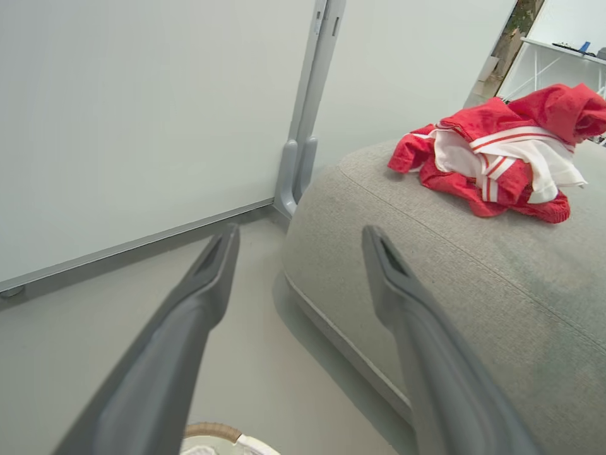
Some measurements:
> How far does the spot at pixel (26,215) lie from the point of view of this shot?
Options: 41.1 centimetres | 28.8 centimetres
41.1 centimetres
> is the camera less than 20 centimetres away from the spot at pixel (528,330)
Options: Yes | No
No
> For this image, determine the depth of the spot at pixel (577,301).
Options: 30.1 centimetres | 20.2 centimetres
30.1 centimetres
